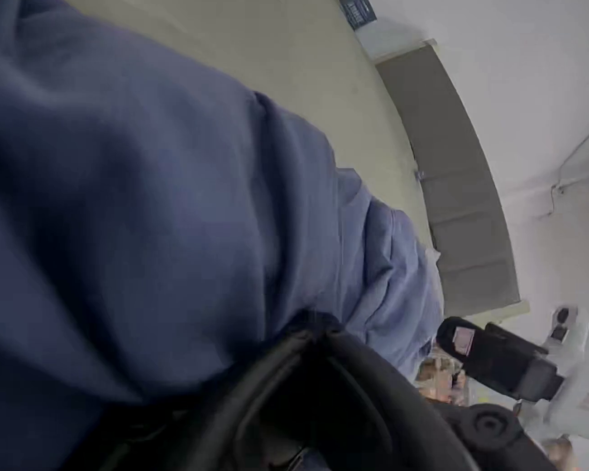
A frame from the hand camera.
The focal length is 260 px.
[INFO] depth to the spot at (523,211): 387.8 cm.
